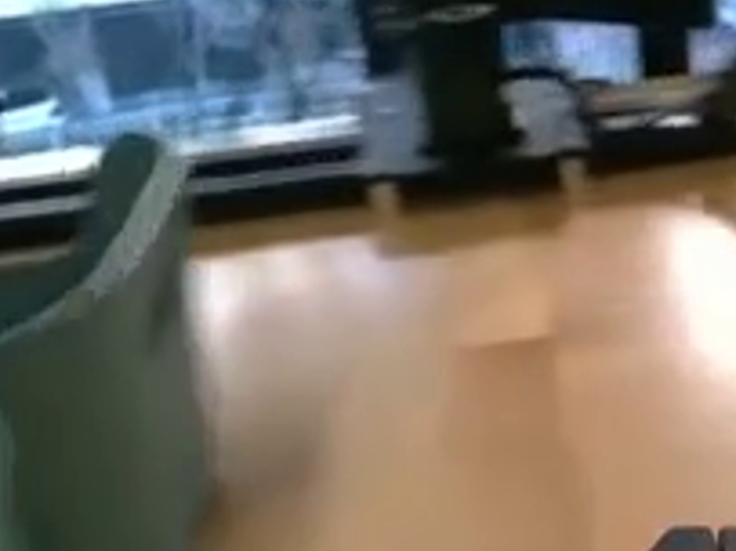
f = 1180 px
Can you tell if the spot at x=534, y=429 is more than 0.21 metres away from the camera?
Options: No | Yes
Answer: Yes
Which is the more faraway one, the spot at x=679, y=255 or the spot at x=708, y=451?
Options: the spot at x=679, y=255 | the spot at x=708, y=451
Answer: the spot at x=679, y=255
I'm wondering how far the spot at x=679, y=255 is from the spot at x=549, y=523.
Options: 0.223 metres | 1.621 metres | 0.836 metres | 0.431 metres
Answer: 0.223 metres
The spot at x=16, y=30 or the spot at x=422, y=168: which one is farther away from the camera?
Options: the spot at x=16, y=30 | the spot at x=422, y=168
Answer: the spot at x=16, y=30
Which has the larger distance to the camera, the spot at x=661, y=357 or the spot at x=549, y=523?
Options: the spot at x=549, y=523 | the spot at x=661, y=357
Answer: the spot at x=661, y=357
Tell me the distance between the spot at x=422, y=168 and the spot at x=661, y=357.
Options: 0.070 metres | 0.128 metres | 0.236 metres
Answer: 0.236 metres
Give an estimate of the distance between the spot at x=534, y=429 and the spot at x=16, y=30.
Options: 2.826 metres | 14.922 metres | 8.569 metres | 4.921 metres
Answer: 2.826 metres
